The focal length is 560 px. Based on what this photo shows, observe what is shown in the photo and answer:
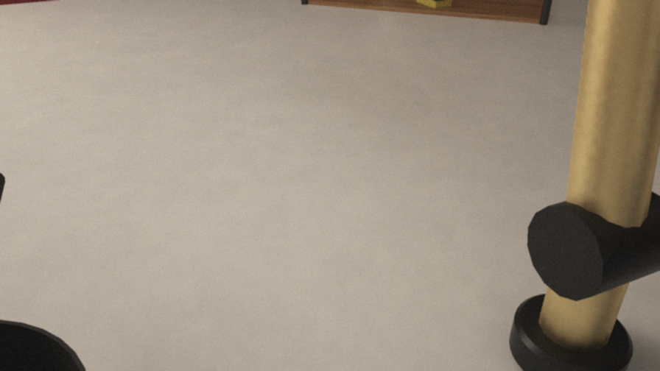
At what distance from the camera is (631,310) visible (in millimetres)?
560

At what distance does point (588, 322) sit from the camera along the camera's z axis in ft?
1.473

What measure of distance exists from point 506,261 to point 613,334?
0.512 ft

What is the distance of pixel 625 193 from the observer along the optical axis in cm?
39.6

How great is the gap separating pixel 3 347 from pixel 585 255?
417mm

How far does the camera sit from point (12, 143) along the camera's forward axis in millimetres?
864

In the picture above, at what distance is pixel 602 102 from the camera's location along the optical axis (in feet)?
1.249

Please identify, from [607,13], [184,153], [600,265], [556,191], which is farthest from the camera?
[184,153]

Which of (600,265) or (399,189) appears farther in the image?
(399,189)

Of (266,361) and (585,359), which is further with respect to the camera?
(266,361)

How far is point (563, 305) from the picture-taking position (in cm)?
45.5

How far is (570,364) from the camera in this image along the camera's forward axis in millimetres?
454

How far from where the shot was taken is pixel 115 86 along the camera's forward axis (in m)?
1.082

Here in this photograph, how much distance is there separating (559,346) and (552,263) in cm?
8.3

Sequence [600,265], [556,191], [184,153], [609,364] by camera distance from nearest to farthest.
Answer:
[600,265] → [609,364] → [556,191] → [184,153]

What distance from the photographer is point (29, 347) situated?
38.4 cm

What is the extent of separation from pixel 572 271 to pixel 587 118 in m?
0.115

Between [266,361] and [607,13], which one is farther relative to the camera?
[266,361]

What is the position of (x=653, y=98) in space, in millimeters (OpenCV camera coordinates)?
(214, -58, 371)

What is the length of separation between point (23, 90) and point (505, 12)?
1.229 meters

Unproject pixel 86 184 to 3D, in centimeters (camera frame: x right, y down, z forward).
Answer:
(-33.1, -0.2, 76.1)

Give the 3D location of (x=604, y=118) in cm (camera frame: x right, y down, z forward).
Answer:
(18.8, -4.6, 38.3)

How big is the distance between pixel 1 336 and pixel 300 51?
100.8cm
